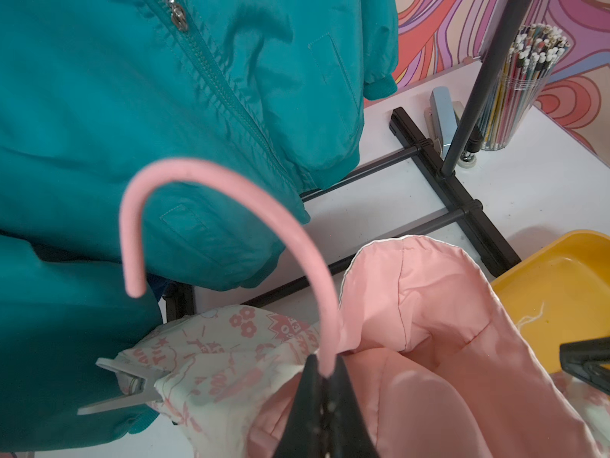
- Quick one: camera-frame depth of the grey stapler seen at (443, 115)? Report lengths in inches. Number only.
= 20.1
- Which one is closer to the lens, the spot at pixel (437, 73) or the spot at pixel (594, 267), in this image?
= spot at pixel (594, 267)
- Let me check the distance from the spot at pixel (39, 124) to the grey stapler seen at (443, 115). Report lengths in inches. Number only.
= 23.2
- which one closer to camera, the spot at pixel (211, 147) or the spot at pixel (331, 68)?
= spot at pixel (211, 147)
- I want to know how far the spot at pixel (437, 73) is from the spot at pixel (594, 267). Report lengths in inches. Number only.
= 21.0
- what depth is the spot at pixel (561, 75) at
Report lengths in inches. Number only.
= 20.3
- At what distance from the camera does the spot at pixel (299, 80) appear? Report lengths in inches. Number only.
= 10.7
